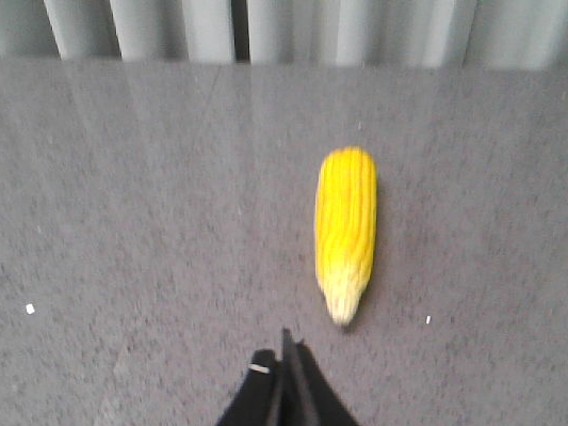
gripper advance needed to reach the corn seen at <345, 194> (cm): 30.9
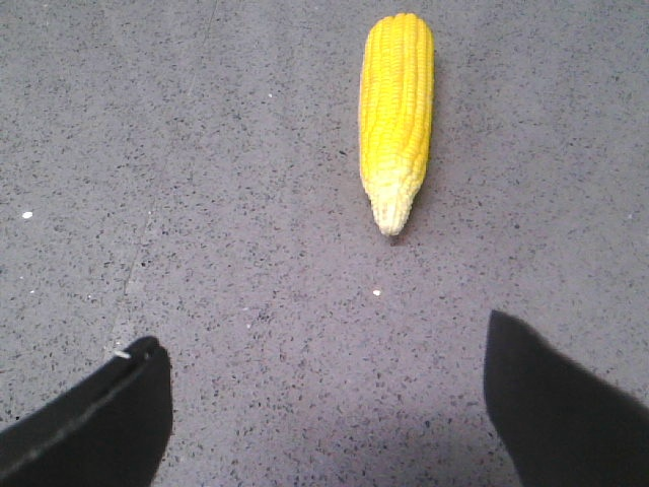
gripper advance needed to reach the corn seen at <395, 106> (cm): 22.5
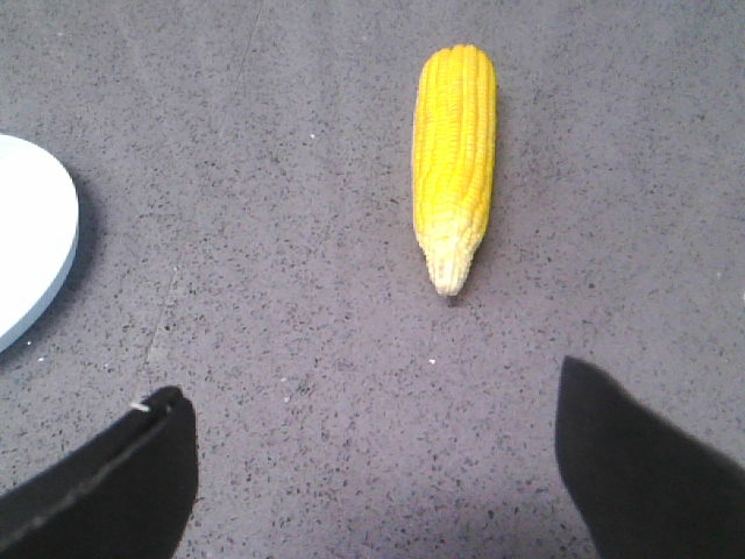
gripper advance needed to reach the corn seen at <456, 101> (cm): 25.8
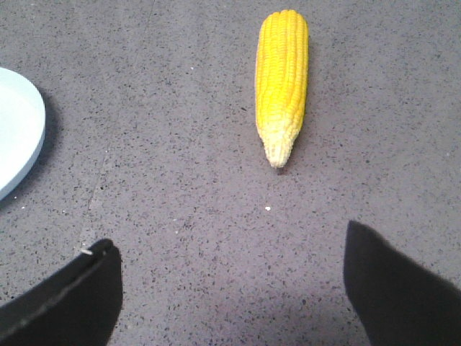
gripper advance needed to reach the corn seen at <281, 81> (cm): 22.0
